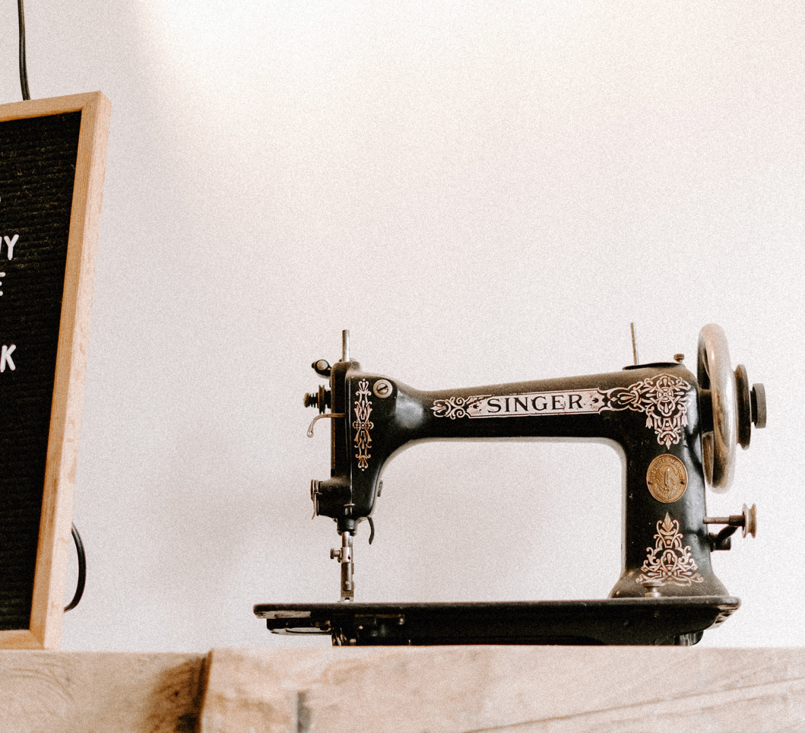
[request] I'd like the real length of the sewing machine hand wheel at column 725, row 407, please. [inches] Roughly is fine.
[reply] Looks like 5 inches.
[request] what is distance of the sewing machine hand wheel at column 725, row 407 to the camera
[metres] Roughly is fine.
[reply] Estimated at 0.98 metres.
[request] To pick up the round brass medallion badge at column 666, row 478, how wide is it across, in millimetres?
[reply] I'd estimate 33 millimetres.
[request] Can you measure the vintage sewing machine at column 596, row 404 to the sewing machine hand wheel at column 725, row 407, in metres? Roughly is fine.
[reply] Somewhere around 0.10 metres.
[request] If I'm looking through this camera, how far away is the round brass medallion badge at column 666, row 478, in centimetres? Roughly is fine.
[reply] 99 centimetres, roughly.
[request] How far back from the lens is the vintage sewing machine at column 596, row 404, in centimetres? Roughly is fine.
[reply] 101 centimetres.
